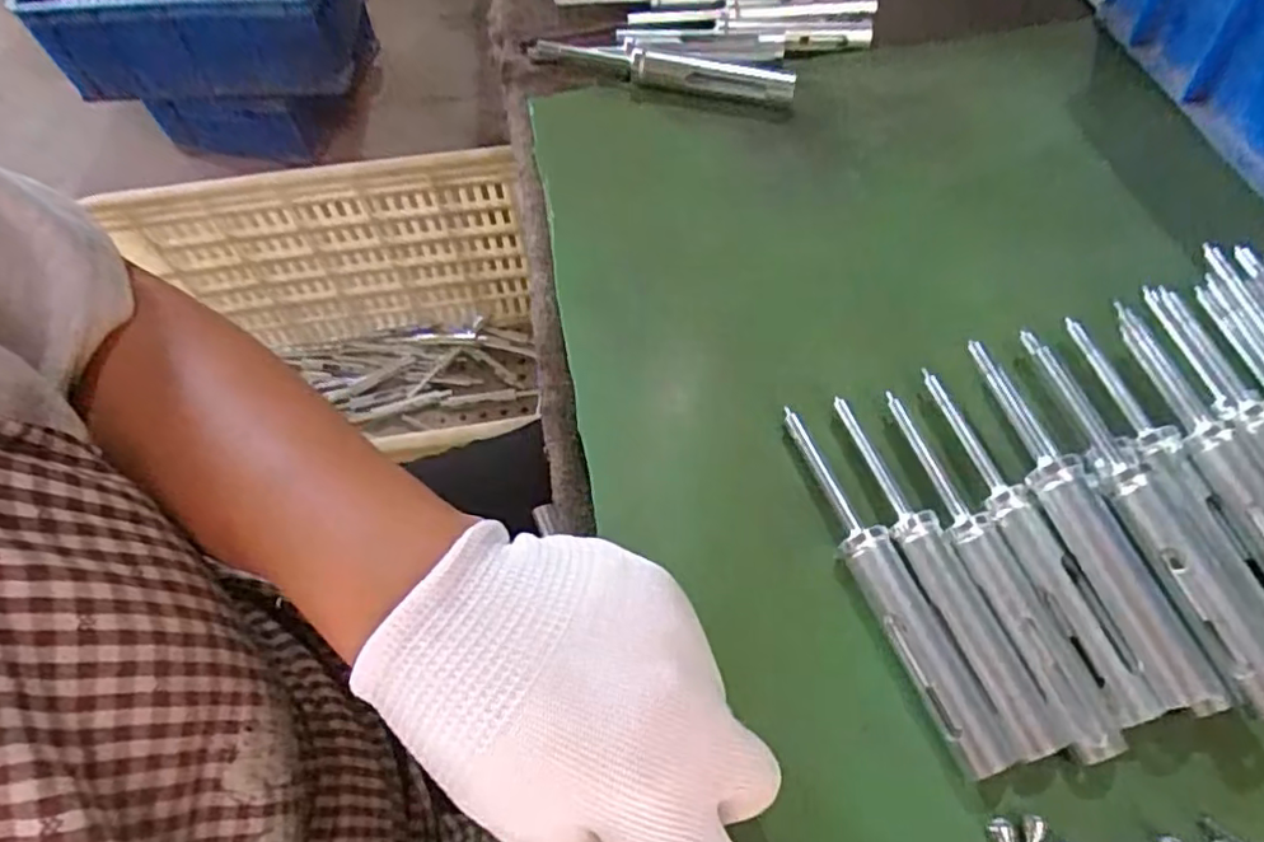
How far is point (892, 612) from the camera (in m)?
0.267
